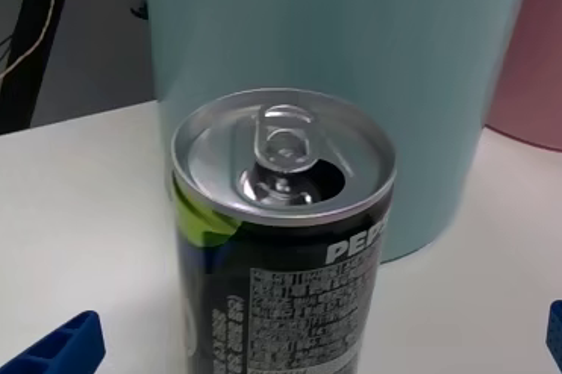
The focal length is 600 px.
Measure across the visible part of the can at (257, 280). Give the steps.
Physical size: about 4.6 cm
Edges: (182, 280), (374, 280)
Apparent size = 374 - 182 = 192 px
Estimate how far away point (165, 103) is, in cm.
24.1
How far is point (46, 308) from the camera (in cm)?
22.1
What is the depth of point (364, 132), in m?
0.15
